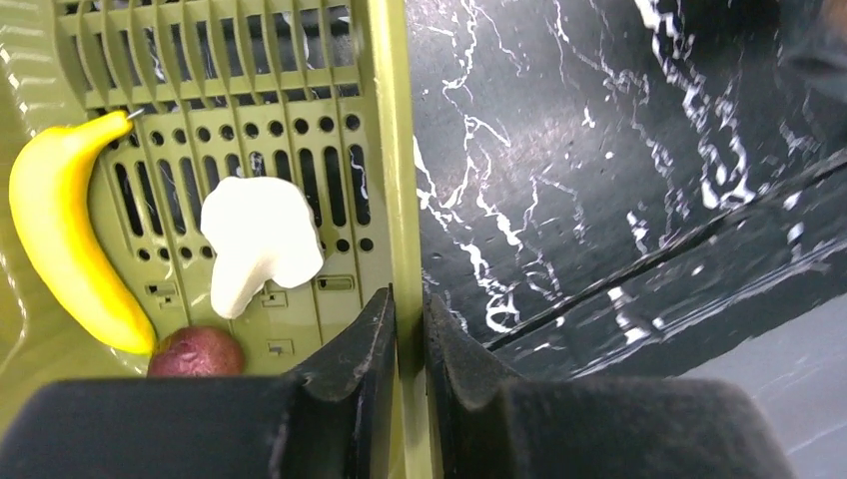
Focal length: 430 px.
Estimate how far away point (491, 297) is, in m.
0.362
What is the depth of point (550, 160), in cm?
33.1
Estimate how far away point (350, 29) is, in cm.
26.4
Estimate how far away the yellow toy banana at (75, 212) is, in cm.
26.6
